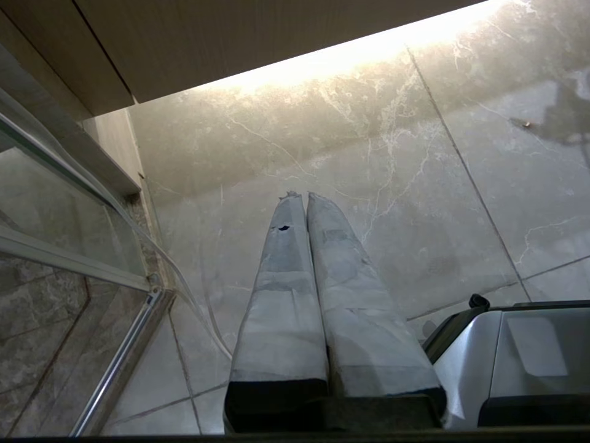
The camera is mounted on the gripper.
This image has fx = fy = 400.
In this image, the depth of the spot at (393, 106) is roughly 29.4 in.
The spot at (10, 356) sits 21.6 in from the camera.
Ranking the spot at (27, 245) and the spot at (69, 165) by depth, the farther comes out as the spot at (69, 165).
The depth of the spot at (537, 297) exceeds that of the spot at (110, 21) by 11.7 in.
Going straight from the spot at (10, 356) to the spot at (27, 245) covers 15.1 in.
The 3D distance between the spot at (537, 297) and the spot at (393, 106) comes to 15.9 in.
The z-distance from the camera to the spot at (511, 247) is 27.1 in.
